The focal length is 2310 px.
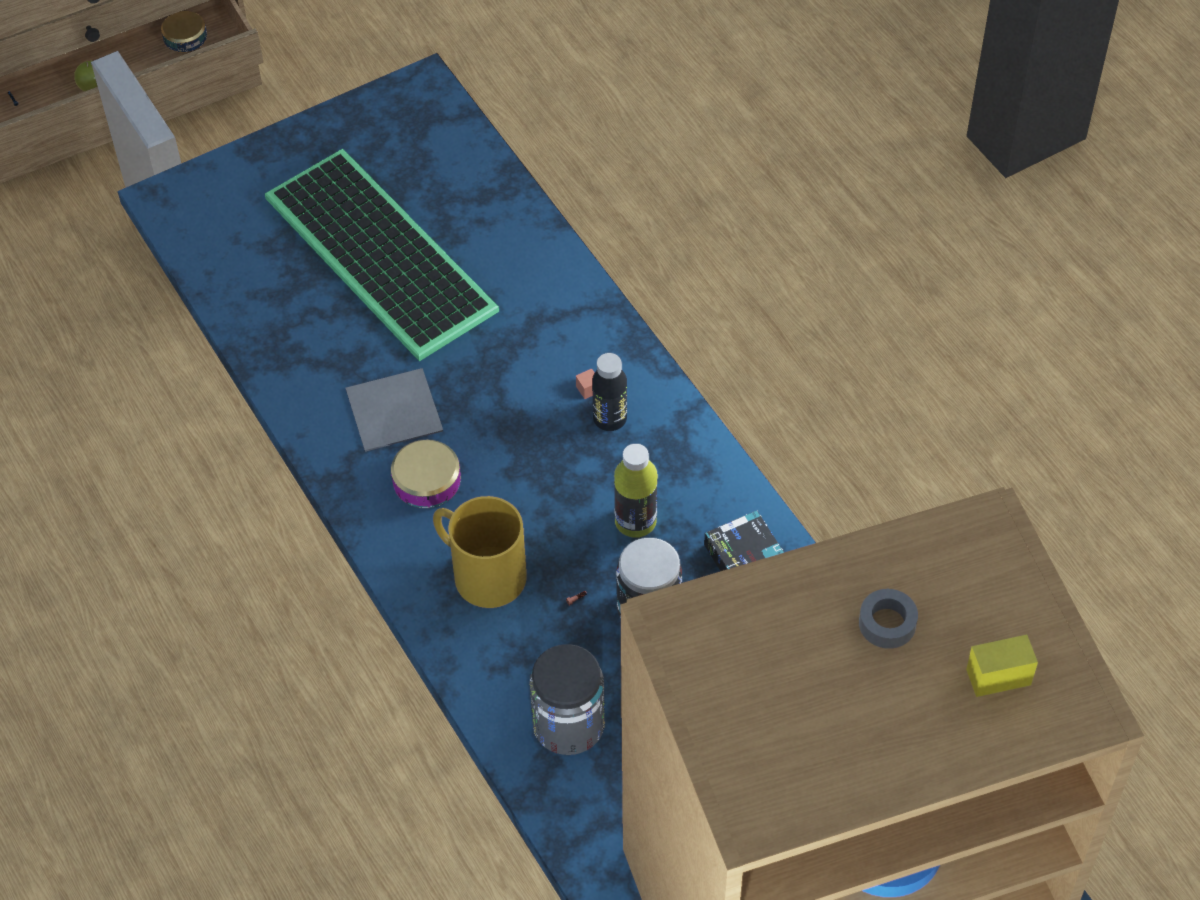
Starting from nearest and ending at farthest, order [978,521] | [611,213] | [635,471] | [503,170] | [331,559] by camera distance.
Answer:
[978,521] → [635,471] → [503,170] → [331,559] → [611,213]

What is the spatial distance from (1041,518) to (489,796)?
107.1cm

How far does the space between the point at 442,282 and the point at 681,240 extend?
1.337m

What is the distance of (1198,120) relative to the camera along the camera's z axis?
14.743 ft

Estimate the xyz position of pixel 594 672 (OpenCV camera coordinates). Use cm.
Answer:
(-0.6, 25.1, 260.5)

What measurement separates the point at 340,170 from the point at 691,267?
1.240 m

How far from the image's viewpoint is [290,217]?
3.134 m

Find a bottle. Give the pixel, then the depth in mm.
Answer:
(635, 493), 2772 mm

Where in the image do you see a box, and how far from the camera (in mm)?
(741, 542), 2813 mm

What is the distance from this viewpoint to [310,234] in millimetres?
3116

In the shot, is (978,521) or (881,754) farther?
(978,521)

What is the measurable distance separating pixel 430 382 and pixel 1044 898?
3.447ft

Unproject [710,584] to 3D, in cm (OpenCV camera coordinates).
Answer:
(10.4, 12.7, 218.2)

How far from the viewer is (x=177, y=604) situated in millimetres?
3902

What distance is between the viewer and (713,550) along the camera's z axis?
110.87 inches

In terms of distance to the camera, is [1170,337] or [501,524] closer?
[501,524]

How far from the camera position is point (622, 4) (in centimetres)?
469.1

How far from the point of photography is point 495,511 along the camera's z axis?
2.776m

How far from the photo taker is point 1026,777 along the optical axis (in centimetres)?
207.4
